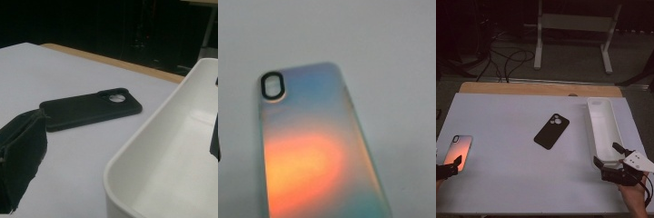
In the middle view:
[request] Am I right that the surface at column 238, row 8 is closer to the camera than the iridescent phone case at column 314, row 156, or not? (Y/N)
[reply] N
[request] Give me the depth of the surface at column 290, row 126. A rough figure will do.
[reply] Roughly 19 centimeters from the viewpoint.
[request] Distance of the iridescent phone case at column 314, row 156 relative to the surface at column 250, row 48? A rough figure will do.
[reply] roughly 14 centimeters
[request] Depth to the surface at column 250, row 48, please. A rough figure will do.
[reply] About 25 centimeters from the camera.
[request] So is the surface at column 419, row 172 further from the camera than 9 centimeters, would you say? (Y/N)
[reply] Y
